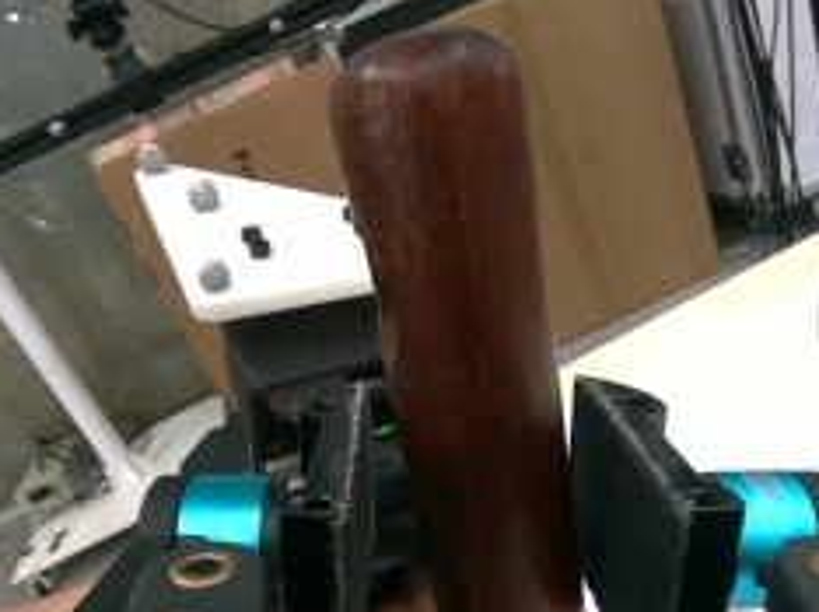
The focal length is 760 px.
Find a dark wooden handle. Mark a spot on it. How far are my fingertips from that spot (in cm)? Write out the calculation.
Where the fingertips would meet: at (455, 472), depth ≈ 11.2 cm
Dark wooden handle: at (428, 92), depth ≈ 7.0 cm
Forward = object depth − fingertip depth = 7.0 − 11.2 = -4.2 cm
Right of the fingertips ≈ -0.6 cm
Down from the fingertips ≈ -3.8 cm
Distance = √(forward² + right² + down²) = √((-4.2)² + (-0.6)² + (-3.8)²) = 5.7 cm
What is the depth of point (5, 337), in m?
2.518
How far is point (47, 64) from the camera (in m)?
2.365
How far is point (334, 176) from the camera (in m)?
1.854
